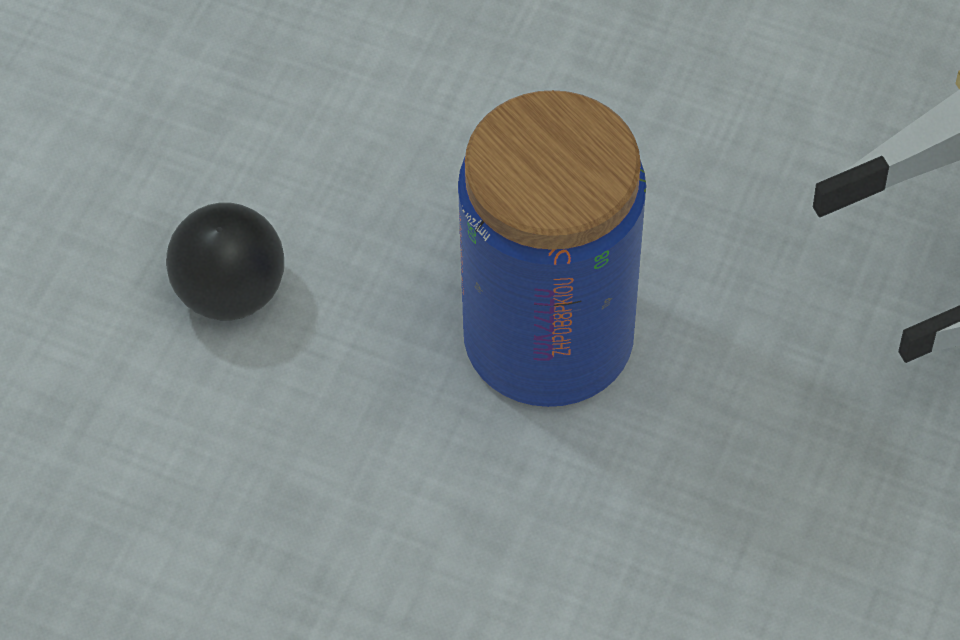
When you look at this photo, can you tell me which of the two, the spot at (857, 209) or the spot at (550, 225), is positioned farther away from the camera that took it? The spot at (857, 209).
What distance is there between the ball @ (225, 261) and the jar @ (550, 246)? 18.3 cm.
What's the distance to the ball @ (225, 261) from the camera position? 114.7 cm.
